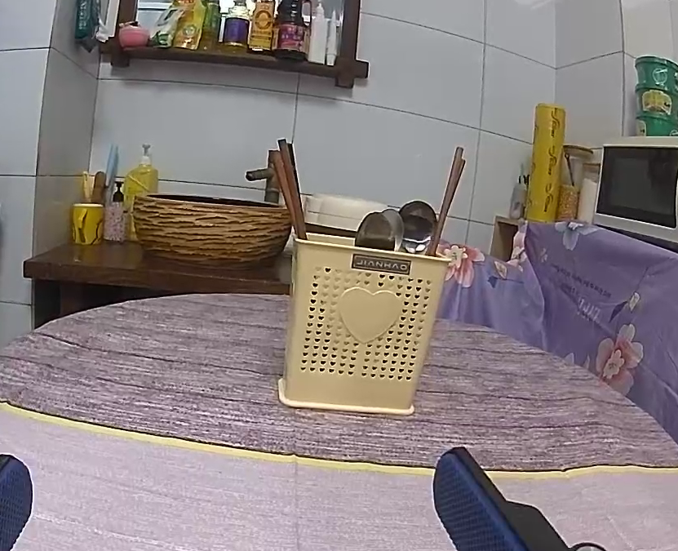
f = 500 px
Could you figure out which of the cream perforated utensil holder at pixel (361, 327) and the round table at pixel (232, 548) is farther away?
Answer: cream perforated utensil holder
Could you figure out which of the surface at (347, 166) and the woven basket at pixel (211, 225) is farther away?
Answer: surface at (347, 166)
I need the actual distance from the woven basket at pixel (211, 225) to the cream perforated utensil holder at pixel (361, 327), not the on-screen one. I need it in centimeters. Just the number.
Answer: 64.6
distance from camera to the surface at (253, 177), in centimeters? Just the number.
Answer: 129.3
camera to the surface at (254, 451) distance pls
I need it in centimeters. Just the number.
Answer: 36.7
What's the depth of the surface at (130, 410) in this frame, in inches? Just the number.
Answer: 15.3
